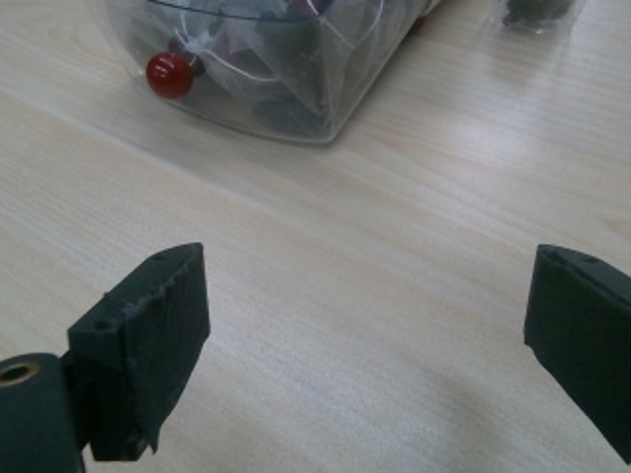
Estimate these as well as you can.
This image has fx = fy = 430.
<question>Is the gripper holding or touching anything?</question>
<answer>No, nothing between its fingers</answer>
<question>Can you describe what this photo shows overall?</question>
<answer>A pair of dark gripper fingers reaches in from the left and right over a light wood-grain surface. At the top is a clear plastic container or bag with assorted items inside, including a shiny red ball. Part of another clear object with something dark in it shows at the top right.</answer>
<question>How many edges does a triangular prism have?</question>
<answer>Nine edges</answer>
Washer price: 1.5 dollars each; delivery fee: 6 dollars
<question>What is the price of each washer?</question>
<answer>1.5 dollars</answer>
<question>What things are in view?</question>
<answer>Two dark gripper fingers, a light wood-grain surface, a clear plastic container or bag of mixed items with a round red one, and part of another clear object.</answer>
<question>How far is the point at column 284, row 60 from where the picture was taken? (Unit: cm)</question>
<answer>Around 15.0cm.</answer>
